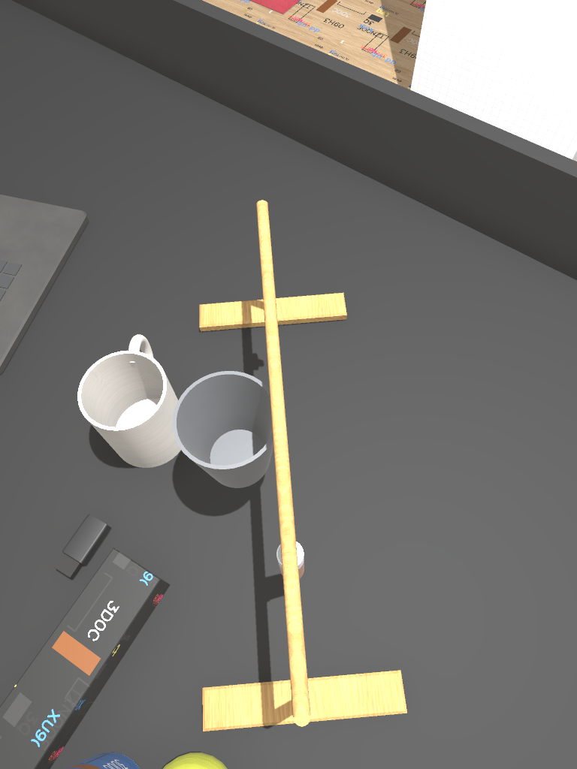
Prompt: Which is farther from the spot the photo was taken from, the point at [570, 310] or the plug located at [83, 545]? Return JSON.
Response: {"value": "point at [570, 310]"}

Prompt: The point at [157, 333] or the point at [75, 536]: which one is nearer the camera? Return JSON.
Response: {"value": "point at [75, 536]"}

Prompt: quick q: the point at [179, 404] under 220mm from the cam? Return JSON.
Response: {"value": false}

